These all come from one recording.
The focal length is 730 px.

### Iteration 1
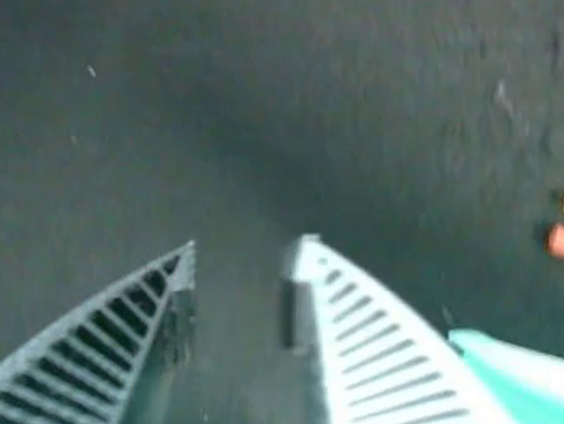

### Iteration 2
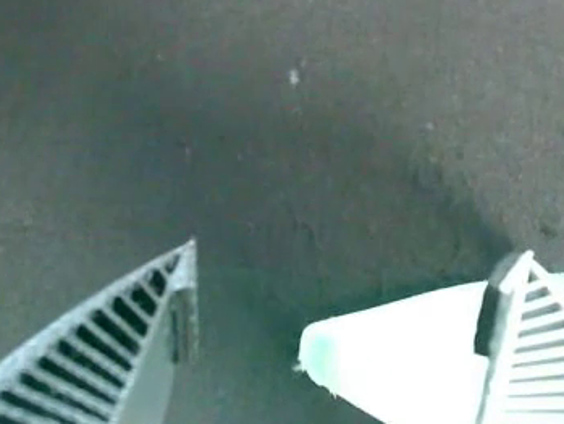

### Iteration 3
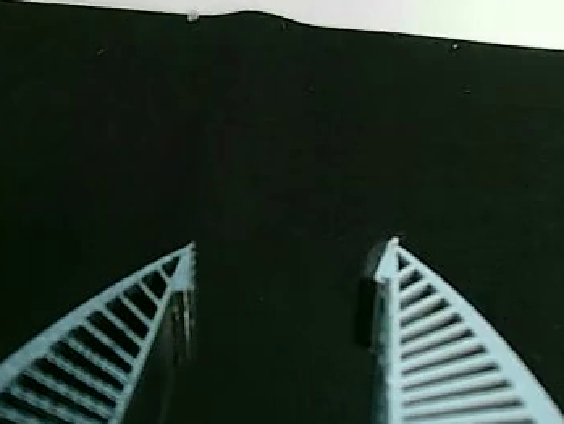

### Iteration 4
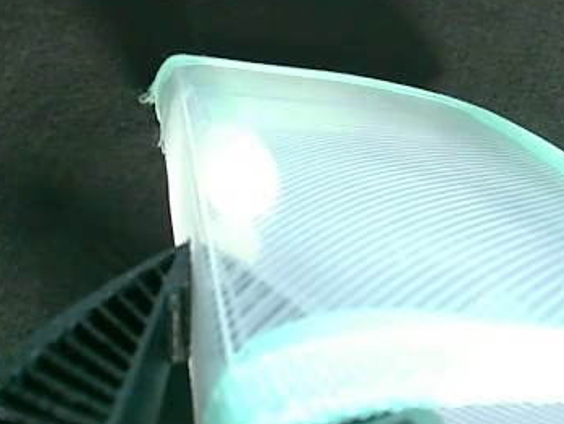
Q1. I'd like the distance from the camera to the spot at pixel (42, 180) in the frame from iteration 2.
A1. Approx. 32.9 cm.

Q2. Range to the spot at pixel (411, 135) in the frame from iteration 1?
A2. Approx. 28.8 cm.

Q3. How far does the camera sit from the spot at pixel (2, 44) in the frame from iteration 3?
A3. Approx. 43.1 cm.

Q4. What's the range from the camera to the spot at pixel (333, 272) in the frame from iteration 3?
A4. Approx. 37.4 cm.

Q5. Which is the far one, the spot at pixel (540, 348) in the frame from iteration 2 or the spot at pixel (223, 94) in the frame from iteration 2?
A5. The spot at pixel (223, 94) in the frame from iteration 2.

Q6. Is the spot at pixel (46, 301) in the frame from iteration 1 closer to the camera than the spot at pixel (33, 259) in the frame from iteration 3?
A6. Yes.

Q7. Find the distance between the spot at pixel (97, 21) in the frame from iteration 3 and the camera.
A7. Approx. 44.1 cm.

